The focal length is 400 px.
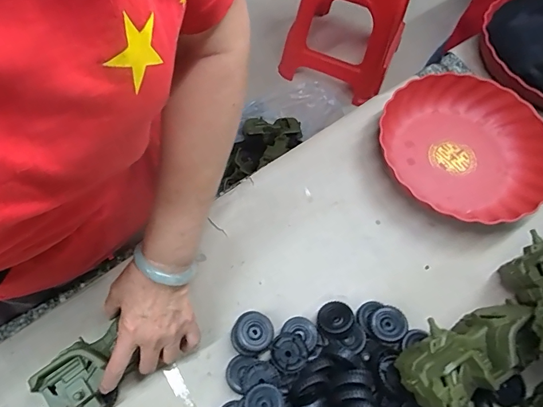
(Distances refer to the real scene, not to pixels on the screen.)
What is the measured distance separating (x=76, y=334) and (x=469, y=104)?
2.190ft

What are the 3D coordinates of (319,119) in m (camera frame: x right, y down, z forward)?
(0.162, -0.288, 1.362)

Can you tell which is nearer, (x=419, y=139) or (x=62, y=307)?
(x=62, y=307)

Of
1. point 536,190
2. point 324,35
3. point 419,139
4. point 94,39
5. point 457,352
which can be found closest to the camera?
point 94,39

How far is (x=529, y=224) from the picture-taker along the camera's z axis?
543 mm

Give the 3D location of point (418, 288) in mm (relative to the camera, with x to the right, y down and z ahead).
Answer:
(194, 113, 545)

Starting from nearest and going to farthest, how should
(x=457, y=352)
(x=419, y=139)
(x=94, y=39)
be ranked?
(x=94, y=39)
(x=457, y=352)
(x=419, y=139)

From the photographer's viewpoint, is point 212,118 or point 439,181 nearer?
point 212,118

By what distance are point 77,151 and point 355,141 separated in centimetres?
48.4

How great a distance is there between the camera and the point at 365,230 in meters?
0.58

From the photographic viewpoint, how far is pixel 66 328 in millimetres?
484

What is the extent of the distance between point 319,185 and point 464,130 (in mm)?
262

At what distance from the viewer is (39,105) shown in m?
0.18

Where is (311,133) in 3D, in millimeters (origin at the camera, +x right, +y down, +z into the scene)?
(136, -240, 1358)

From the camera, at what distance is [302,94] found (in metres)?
1.36

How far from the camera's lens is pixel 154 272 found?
0.39m

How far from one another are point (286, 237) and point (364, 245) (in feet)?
0.36

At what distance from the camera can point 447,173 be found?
2.051 feet

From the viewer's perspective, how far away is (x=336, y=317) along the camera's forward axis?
0.50m

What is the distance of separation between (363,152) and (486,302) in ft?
0.85

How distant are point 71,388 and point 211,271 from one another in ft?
0.67

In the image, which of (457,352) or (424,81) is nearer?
(457,352)

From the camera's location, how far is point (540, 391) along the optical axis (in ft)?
1.57
